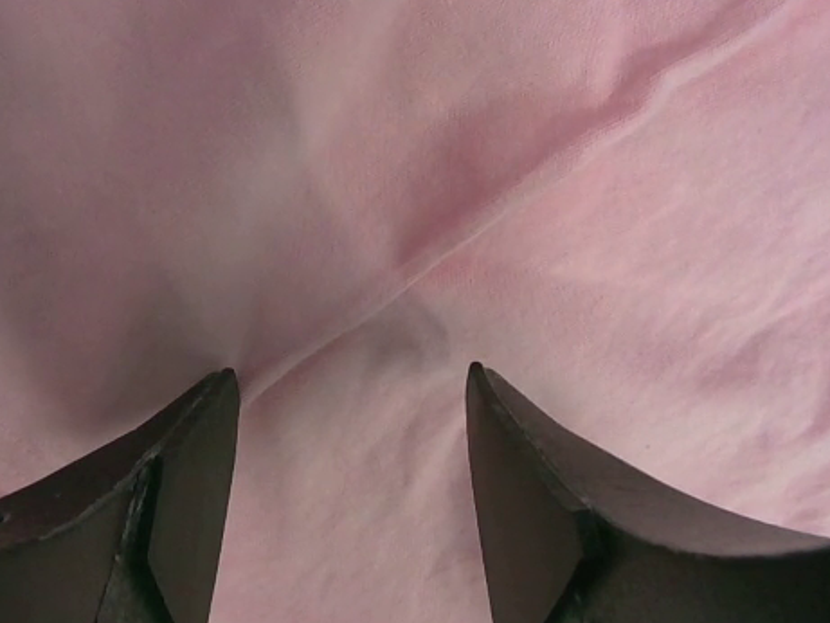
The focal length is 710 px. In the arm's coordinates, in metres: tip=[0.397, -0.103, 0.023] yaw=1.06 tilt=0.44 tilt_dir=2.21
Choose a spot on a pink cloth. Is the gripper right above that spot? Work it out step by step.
Pink cloth: at (342, 132)
Spot straight below the gripper: (338, 353)
Offset right in the image ≈ 0.001 m
Offset up in the image ≈ 0.051 m
Image right, in the arm's axes = (cos(yaw), sin(yaw)) = (cos(1.06), sin(1.06)) = (0.489, 0.872)
Image up, in the arm's axes = (-sin(yaw), cos(yaw)) = (-0.872, 0.489)
Move = offset right × image right + offset up × image up = 0.001 × (0.489, 0.872) + 0.051 × (-0.872, 0.489) = (-0.044, 0.026) m
Goal = tip + move = (0.397, -0.103) + (-0.044, 0.026) = (0.353, -0.077) m
Length of the move = √((-0.044)² + 0.026²) = 0.051 m
Lined up (within 0.02 m)? 0.051 ≥ 0.02, so no
